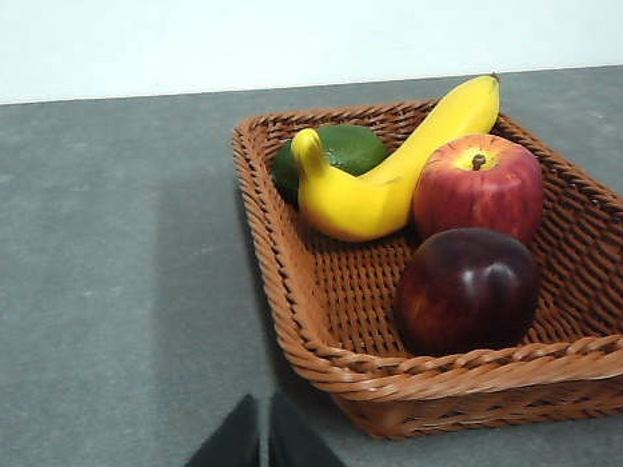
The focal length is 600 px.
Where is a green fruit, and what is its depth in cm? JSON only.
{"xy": [340, 148], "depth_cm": 39.6}
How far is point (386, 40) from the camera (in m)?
0.689
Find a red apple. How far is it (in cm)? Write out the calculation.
Location: (478, 186)
Endpoints: (418, 184), (544, 190)
Size in the image = sqrt((544 - 418)**2 + (190 - 184)**2) = 126 px
Actual size ~ 6.7 cm
Depth = focal length * actual size / size in the image = 600 * 6.7 / 126 = 31.9 cm
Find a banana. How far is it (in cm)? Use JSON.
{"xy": [394, 167], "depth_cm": 37.7}
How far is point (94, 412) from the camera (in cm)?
28.5
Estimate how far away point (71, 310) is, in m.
0.353
